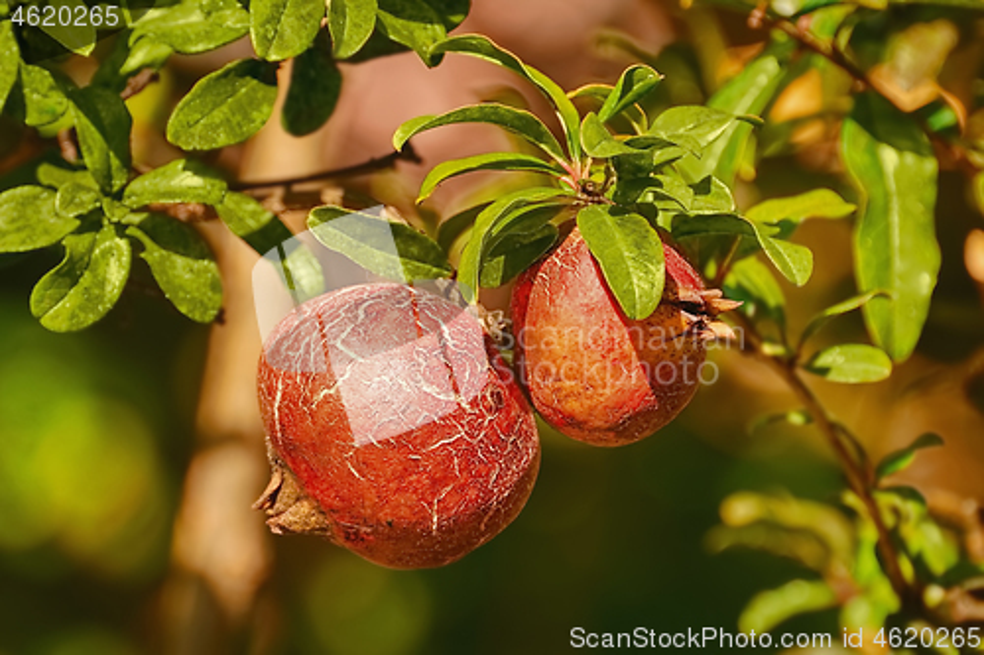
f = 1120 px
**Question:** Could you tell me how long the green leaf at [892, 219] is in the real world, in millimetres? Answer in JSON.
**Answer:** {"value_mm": 56}

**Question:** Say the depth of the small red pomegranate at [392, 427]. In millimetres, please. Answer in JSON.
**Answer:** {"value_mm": 186}

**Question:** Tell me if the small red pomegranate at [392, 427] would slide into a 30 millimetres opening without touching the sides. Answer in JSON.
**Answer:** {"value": false}

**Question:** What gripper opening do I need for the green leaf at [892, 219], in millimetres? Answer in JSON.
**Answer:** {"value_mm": 16}

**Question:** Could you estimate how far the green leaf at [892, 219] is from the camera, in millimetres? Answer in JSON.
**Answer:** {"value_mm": 236}

